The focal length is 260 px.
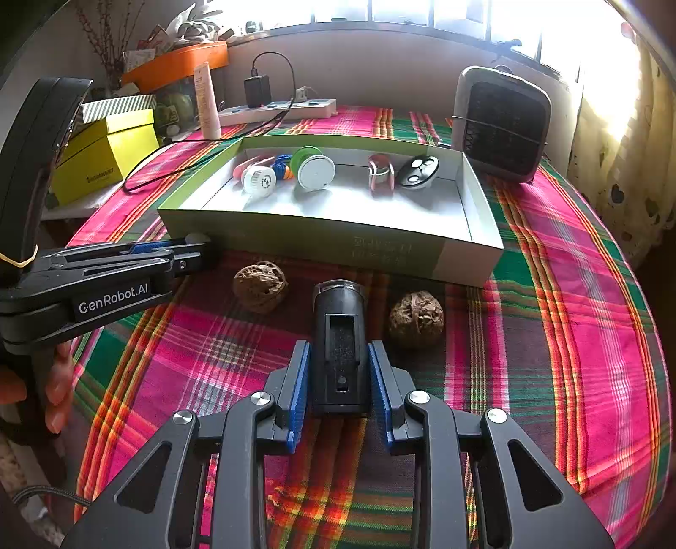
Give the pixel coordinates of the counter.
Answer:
[570,295]

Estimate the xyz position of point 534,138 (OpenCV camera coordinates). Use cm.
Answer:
(22.2, -16.2, 19.3)

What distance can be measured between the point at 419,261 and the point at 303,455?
0.397 ft

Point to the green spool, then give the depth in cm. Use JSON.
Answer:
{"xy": [312, 169], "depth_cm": 20.6}

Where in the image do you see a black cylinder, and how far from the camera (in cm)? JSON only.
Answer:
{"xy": [339, 338], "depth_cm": 11.2}

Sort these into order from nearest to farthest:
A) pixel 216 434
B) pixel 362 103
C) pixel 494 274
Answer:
pixel 216 434
pixel 494 274
pixel 362 103

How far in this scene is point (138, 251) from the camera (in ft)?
0.425

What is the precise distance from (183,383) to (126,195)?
0.326 meters

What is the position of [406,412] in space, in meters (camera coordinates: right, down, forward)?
(0.023, 0.042, 0.074)

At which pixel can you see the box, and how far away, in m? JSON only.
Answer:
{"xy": [329, 245], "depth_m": 0.154}

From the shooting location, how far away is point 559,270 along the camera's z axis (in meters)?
0.160

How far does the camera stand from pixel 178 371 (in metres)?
0.122

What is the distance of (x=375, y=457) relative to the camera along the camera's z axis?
0.096 m

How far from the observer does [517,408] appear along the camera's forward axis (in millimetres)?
102

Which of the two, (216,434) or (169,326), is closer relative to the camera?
(216,434)

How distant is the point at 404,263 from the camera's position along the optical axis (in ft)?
0.497

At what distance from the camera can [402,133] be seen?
1.122 ft

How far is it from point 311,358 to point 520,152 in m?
0.304

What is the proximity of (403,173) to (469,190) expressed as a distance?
6.1 cm

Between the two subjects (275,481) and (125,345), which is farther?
(125,345)

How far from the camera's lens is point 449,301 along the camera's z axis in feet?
0.484
